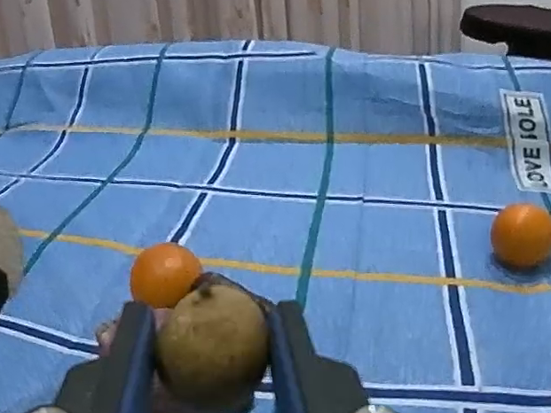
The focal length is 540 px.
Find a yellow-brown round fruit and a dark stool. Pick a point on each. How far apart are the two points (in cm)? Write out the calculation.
Yellow-brown round fruit: at (210, 349), depth: about 10.9 cm
Dark stool: at (545, 33), depth: about 164.7 cm
Difference in the image plane: about 136.3 cm
Depth difference = 164.7 - 10.9 = 153.8 cm
Total distance = sqrt(difference in the image plane^2 + depth difference^2) = sqrt(136.3^2 + 153.8^2) = 205.5 cm
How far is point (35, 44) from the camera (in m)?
1.171
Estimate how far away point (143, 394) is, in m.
0.097
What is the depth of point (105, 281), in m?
0.284
